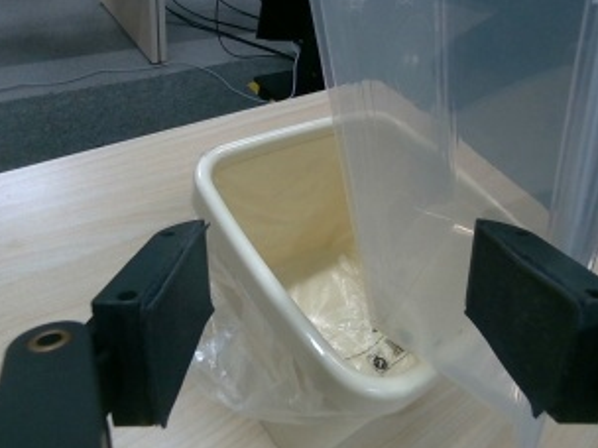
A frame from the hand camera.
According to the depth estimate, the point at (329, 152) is 295mm from the camera.
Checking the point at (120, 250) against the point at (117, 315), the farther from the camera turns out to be the point at (120, 250).
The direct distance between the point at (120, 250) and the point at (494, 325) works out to 325mm.
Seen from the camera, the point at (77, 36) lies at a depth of 1735mm.
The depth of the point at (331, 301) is 358mm.
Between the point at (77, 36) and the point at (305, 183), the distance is 1849mm.
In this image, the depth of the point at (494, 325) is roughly 90mm.
